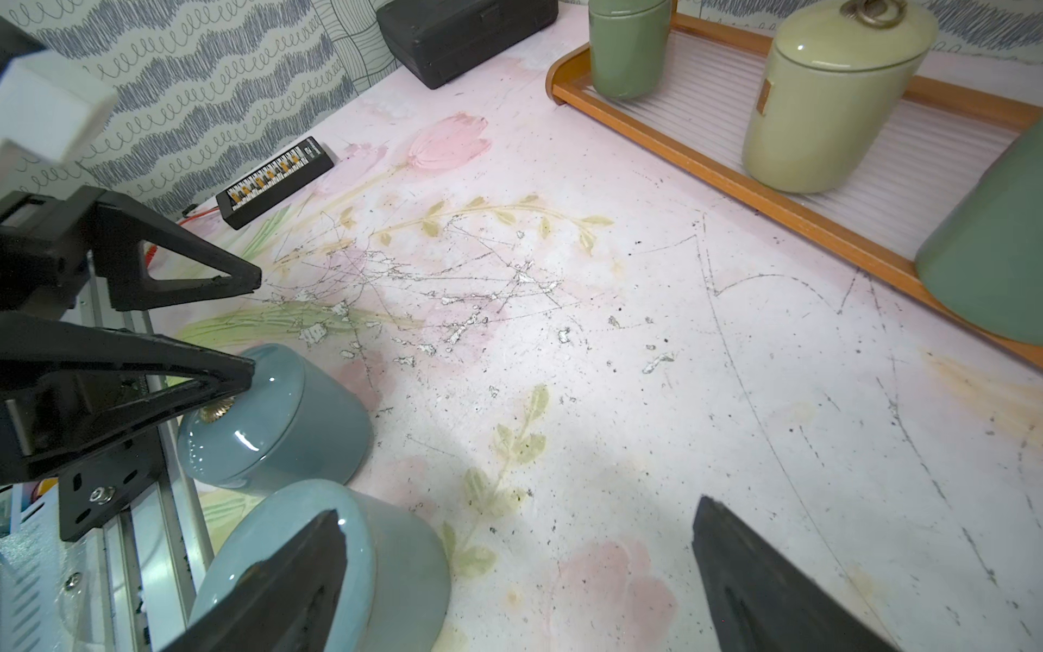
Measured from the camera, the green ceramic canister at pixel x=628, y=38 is 13.2 inches away.
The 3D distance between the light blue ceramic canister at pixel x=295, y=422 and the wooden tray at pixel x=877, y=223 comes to 15.4 inches.
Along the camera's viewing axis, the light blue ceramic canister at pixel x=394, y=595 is 6.0 inches out.
